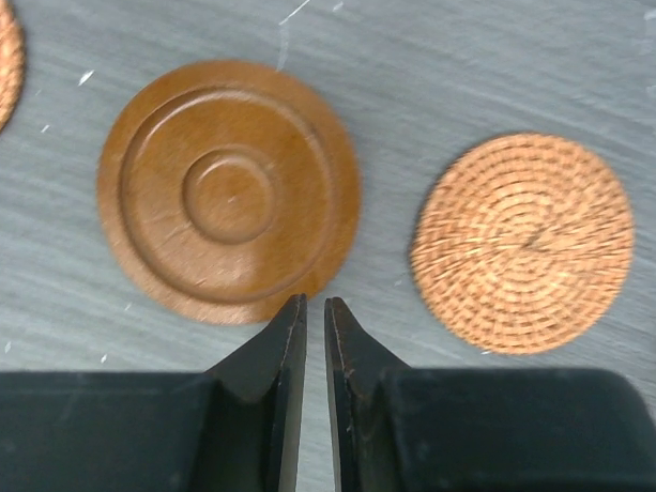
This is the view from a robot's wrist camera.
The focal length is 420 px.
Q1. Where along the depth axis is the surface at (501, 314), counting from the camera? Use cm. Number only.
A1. 18.8

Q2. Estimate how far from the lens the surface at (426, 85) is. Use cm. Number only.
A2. 18.4

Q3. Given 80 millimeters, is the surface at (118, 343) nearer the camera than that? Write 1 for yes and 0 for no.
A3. 0

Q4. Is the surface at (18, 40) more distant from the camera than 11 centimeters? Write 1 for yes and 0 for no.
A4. 1

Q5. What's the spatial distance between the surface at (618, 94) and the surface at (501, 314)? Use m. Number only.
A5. 0.110

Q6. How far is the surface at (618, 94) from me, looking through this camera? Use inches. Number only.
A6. 7.4

